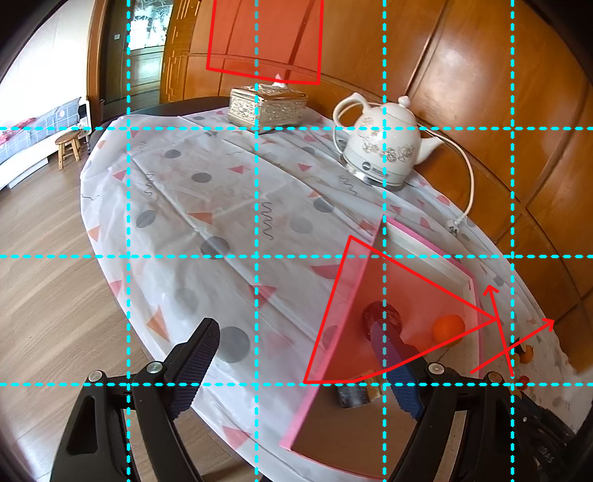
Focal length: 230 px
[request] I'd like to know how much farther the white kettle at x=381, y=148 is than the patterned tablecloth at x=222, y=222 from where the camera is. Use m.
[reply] 0.114
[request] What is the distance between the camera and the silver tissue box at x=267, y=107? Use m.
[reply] 0.416
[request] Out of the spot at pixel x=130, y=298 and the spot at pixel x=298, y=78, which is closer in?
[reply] spot at pixel x=130, y=298
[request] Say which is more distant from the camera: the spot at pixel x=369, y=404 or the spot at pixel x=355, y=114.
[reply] spot at pixel x=355, y=114
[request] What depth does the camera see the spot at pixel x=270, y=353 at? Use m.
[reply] 0.173
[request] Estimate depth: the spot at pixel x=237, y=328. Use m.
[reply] 0.181
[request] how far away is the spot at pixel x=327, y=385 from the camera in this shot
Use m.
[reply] 0.164
